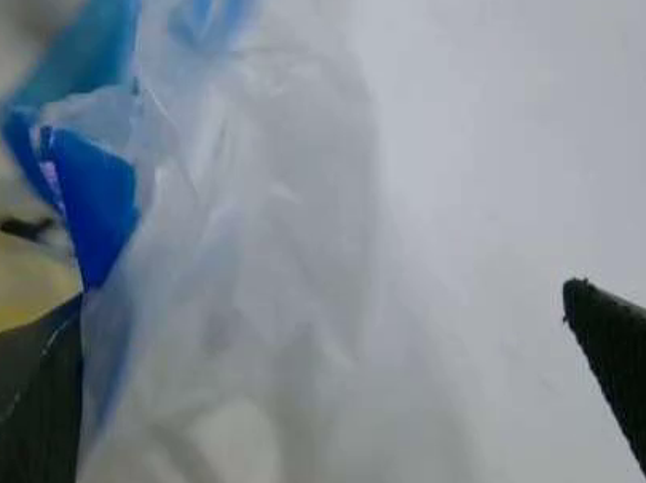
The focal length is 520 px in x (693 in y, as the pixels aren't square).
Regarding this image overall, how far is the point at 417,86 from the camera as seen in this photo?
0.835ft

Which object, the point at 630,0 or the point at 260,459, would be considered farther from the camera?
the point at 260,459

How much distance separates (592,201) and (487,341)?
6.4cm

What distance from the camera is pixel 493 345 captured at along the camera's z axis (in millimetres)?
245

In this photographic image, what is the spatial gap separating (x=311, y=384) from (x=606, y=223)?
14.9 centimetres

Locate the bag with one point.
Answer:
(216,217)

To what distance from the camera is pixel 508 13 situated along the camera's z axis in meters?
0.242

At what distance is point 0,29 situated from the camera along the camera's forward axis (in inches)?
11.41

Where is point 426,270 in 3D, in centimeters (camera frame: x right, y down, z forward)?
(5.0, 1.1, 25.4)

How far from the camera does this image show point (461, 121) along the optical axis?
24.8 centimetres

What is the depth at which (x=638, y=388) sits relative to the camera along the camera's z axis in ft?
0.324

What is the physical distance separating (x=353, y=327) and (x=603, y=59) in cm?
14.2

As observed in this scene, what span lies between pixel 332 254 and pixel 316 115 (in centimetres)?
5.3

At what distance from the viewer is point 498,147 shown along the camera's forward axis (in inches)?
9.58

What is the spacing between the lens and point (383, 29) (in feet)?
0.850

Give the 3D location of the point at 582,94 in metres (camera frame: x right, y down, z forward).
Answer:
(0.112, -0.047, 0.232)

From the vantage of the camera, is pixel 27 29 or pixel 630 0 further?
pixel 27 29
